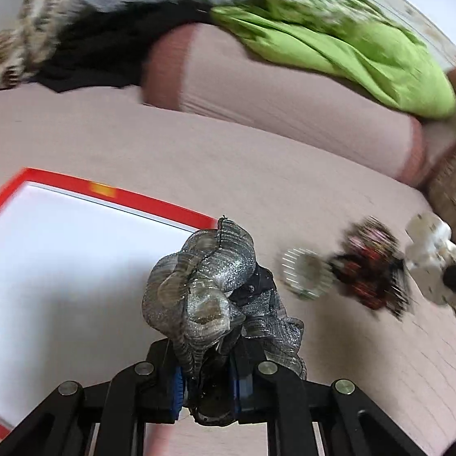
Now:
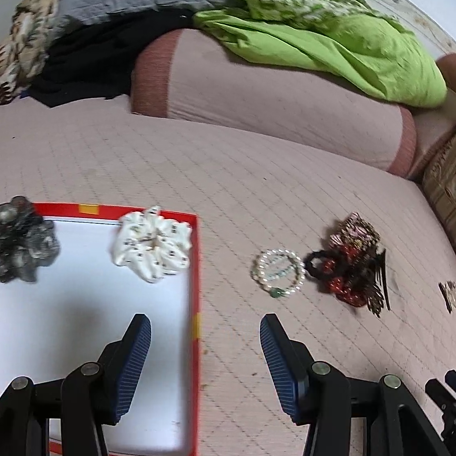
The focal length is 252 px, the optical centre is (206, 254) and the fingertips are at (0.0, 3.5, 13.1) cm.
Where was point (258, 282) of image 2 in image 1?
[283, 282]
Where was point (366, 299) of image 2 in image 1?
[387, 302]
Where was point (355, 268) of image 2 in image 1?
[375, 271]
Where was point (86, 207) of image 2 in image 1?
[99, 187]
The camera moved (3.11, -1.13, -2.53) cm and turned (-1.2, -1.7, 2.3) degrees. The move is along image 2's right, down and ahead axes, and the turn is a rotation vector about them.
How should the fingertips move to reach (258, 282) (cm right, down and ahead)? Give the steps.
In image 1: (283, 282)
Lens distortion: small
Corrected for the turn = (283, 282) rotated by (1.2, 1.7, -2.3) degrees = (292, 274)
Disparity in x = 292 - 258 = 34 px
Pixels from centre = 292 - 206 = 86 px
Depth = (focal length * move right - pixels from centre * move ahead) / disparity = (252 * 3.11 - 86 * (-2.53)) / 34 = (783.72 - (-217.58)) / 34 = 1001.3 / 34 = 29.4 cm
Right of the camera = (x - centre x) * depth / focal length = (258 - 206) * 29.4 / 252 = 6.1 cm
Down from the camera = (y - centre y) * depth / focal length = (282 - 254) * 29.4 / 252 = 3.3 cm
Offset = (right, down, depth) - fingertips = (6.1, 3.3, 29.4) - (0.0, 3.5, 13.1) = (6.1, -0.2, 16.3) cm
Between the fingers? no
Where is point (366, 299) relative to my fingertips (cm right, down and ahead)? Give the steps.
In image 1: (387, 302)
Lens distortion: too large to triangulate
Depth by eye ~ 27.5 cm
Right of the camera ~ 20.7 cm
Down from the camera ~ 5.7 cm
Offset = (right, down, depth) - fingertips = (20.7, 5.7, 27.5) - (0.0, 3.5, 13.1) = (20.7, 2.2, 14.4) cm
Between the fingers? no
